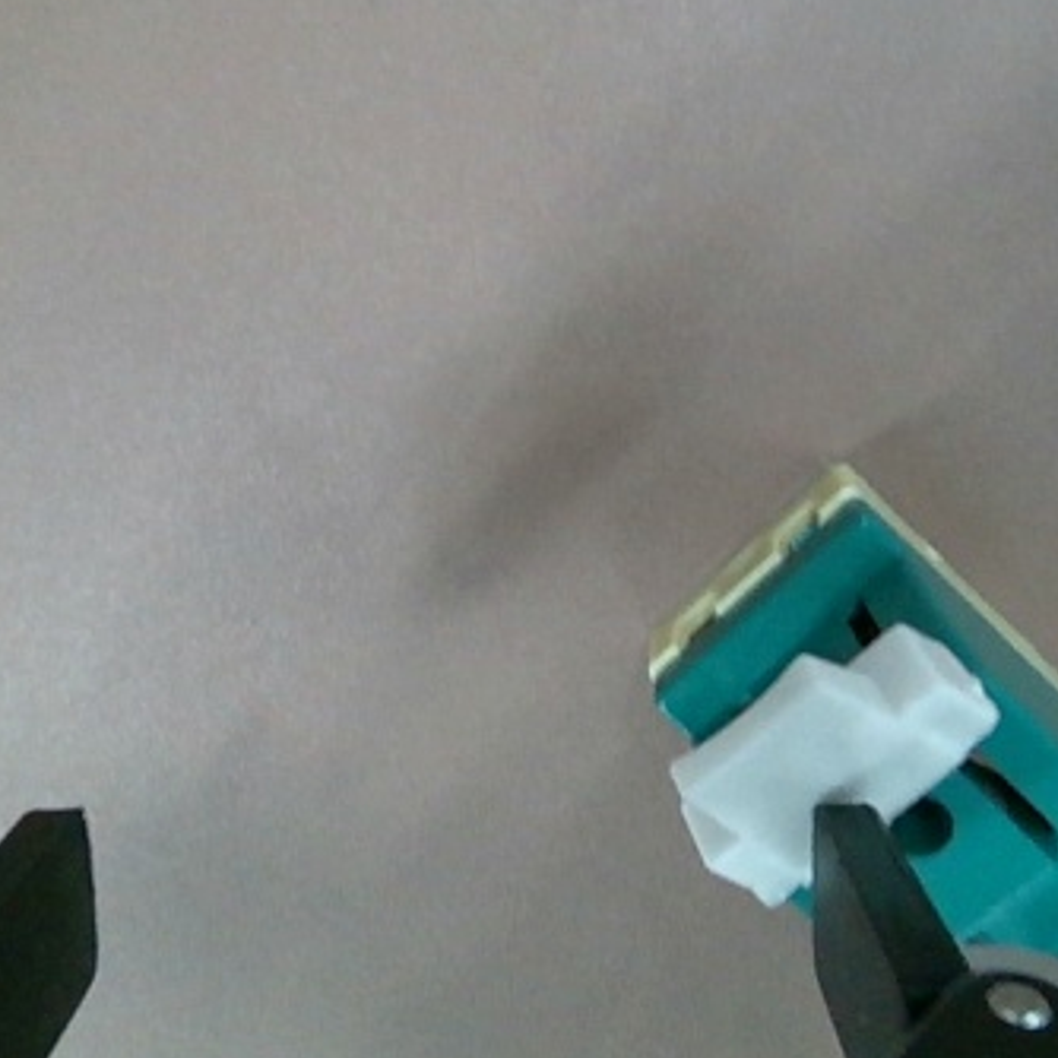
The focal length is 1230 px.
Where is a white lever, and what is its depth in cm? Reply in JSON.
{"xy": [828, 764], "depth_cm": 15.2}
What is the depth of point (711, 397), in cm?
19.6
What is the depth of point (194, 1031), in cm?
23.1
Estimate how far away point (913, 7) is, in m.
0.181
